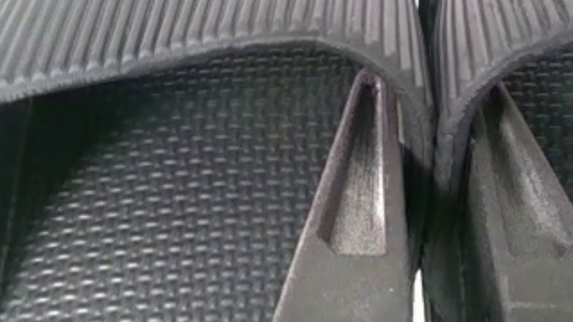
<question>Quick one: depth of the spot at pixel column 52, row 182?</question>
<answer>Somewhere near 18.9 centimetres.</answer>
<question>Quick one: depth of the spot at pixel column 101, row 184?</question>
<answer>Somewhere near 18.6 centimetres.</answer>
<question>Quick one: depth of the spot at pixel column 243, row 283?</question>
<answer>Somewhere near 16.5 centimetres.</answer>
